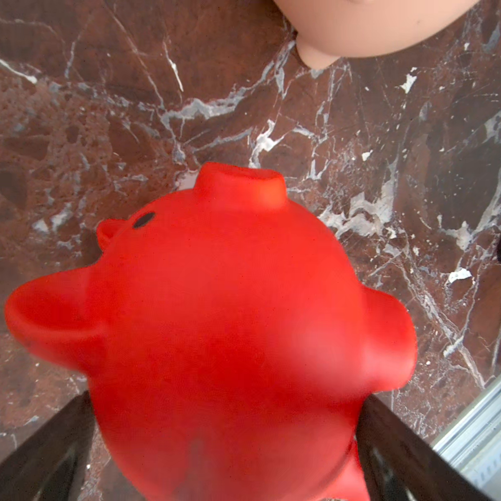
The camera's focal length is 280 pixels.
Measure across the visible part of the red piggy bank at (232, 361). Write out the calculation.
Physical size ≈ 8.5 cm
Edges: (112, 457), (351, 267)
Size in pixels = √((351 - 112)² + (457 - 267)²) = 305 px
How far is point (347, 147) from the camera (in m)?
0.175
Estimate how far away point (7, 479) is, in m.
0.062
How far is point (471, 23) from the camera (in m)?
0.183
